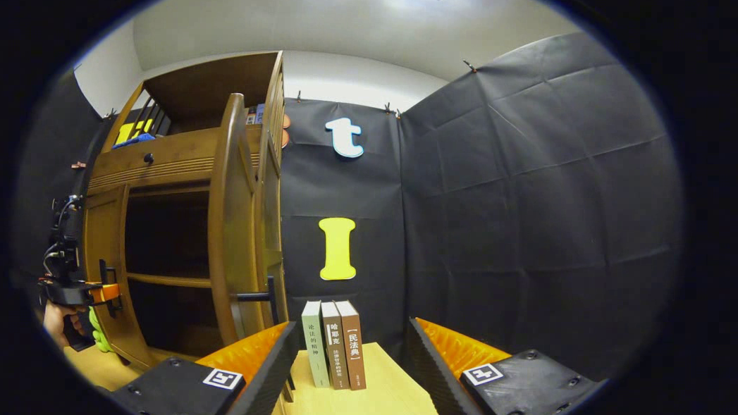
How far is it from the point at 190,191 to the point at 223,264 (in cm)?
39.9

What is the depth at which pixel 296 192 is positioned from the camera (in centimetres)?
101.4

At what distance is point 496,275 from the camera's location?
0.679m

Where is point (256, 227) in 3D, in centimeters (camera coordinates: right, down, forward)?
(-21.5, 4.1, 39.1)

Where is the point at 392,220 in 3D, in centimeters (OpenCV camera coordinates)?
(12.3, 7.6, 113.9)

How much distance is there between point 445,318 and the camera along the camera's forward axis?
32.49 inches

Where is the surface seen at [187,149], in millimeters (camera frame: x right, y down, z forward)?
(-408, -160, 377)

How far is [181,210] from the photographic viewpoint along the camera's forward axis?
628 millimetres

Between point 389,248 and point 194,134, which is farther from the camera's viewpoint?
point 389,248

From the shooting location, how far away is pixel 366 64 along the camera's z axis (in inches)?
68.09

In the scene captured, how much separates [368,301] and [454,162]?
83.2 cm

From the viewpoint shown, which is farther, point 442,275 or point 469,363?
point 442,275

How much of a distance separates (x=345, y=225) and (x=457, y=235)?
0.506m

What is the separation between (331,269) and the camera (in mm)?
985

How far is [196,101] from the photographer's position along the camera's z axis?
660 mm

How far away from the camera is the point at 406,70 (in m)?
1.927

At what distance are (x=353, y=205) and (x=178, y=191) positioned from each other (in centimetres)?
79.8

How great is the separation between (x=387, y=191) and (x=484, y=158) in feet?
1.778

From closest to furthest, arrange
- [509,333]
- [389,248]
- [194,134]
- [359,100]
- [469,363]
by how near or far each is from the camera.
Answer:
[469,363], [194,134], [509,333], [389,248], [359,100]

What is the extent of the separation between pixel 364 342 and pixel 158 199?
1109mm

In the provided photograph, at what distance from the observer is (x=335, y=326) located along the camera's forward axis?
436mm

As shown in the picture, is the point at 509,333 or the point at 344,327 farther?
the point at 509,333

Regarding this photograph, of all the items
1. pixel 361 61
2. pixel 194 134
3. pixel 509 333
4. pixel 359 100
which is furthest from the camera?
pixel 361 61
